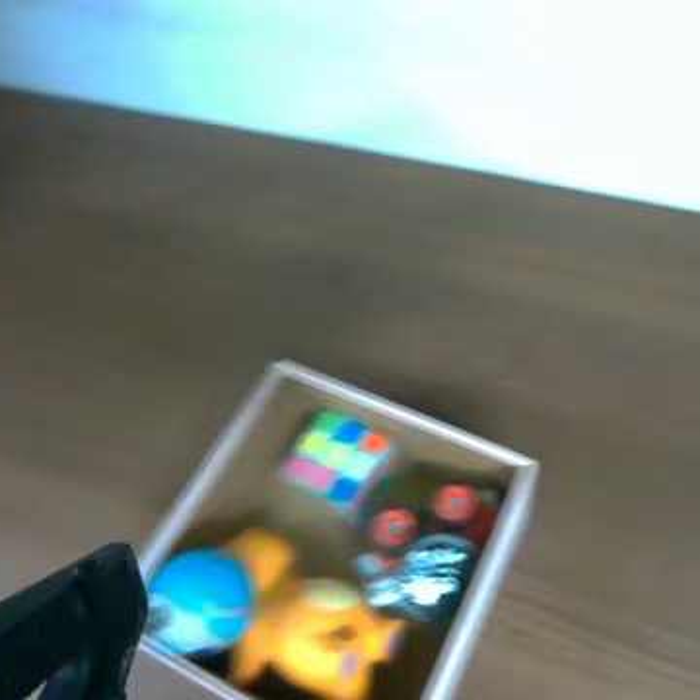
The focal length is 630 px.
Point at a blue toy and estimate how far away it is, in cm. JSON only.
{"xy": [203, 582], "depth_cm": 35.5}
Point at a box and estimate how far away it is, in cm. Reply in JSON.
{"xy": [232, 489], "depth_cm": 42.3}
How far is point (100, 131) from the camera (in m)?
0.752
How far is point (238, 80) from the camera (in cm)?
68.3
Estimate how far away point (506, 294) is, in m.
0.583
